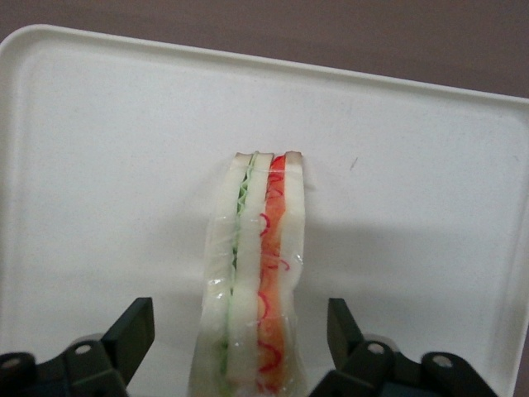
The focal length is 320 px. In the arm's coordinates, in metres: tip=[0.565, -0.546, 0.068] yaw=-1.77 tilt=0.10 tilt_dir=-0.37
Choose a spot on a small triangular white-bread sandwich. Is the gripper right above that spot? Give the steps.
Small triangular white-bread sandwich: at (255, 281)
Spot straight below the gripper: (243, 305)
Offset right in the image ≈ 0.008 m
Offset up in the image ≈ 0.017 m
Image right, in the arm's axes = (cos(yaw), sin(yaw)) = (cos(-1.77), sin(-1.77)) = (-0.198, -0.980)
Image up, in the arm's axes = (-sin(yaw), cos(yaw)) = (0.980, -0.198)
Move = offset right × image right + offset up × image up = 0.008 × (-0.198, -0.980) + 0.017 × (0.980, -0.198) = (0.015, -0.011) m
Goal = tip + move = (0.565, -0.546) + (0.015, -0.011) = (0.580, -0.557) m
Distance to move = √(0.015² + (-0.011)²) = 0.019 m
Lined up (within 0.02 m)? 0.019 < 0.02, so yes
